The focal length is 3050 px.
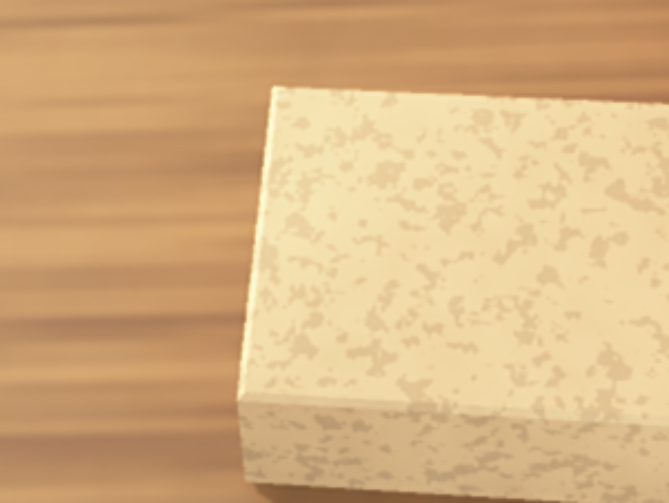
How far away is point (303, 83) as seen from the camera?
406 mm

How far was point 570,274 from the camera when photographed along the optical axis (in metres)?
0.364

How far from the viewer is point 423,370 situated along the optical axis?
0.357 m

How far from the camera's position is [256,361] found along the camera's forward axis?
358mm
